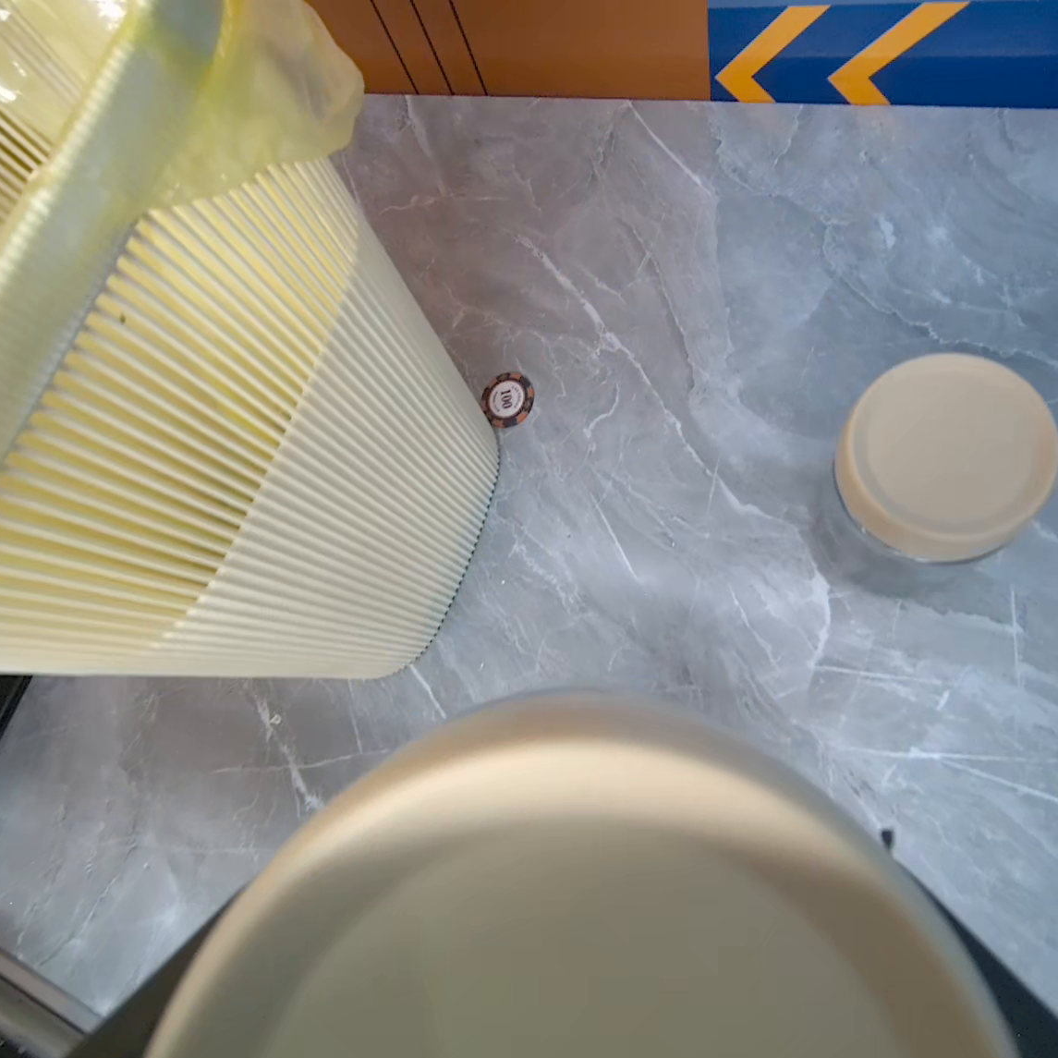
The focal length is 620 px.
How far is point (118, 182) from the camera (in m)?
0.15
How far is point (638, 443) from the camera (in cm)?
42.1
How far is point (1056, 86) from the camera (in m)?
0.42
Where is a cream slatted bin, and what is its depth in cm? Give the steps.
Position in the image: (171, 471)
Opposite edges: (92, 77), (107, 671)
Size in pixels = sqrt((107 - 92)^2 + (671 - 77)^2) = 594 px
Physical size ≈ 17.4 cm
Depth = focal length * physical size / size in pixels = 620 * 17.4 / 594 = 18.2 cm
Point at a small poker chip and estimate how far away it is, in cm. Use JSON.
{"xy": [510, 395], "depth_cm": 45.1}
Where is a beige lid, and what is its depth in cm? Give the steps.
Position in the image: (947, 456)
Opposite edges: (887, 543), (1008, 370)
Size in pixels = sqrt((1008 - 887)^2 + (543 - 370)^2) = 211 px
Physical size ≈ 8.4 cm
Depth = focal length * physical size / size in pixels = 620 * 8.4 / 211 = 24.7 cm
